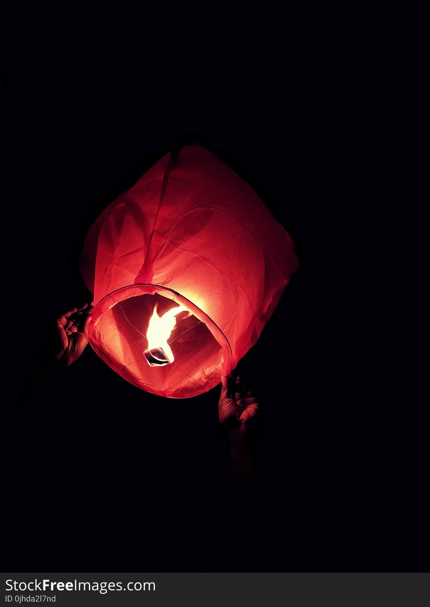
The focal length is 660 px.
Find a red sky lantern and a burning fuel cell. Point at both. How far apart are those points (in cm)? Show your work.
Red sky lantern: pixel (184, 270), depth ≈ 176.1 cm
Burning fuel cell: pixel (161, 337), depth ≈ 189.5 cm
Difference across the image ≈ 19.9 cm
Depth difference = 189.5 - 176.1 = 13.4 cm
Straight-line distance = sqrt(difference across the image^2 + depth difference^2) = sqrt(19.9^2 + 13.4^2) = 24.0 cm
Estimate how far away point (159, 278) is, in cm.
173.5
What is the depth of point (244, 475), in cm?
198.6
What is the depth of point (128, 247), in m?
1.837
